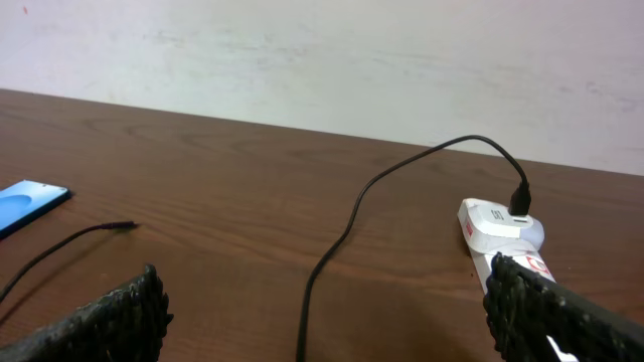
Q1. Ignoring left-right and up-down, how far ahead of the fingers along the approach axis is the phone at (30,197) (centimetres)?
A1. Approx. 26.2 cm.

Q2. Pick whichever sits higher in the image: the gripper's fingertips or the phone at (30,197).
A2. The phone at (30,197).

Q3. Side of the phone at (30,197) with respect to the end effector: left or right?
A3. Left.

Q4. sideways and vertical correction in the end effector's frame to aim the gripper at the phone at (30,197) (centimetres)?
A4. Left 34.0 cm / down 10.6 cm.

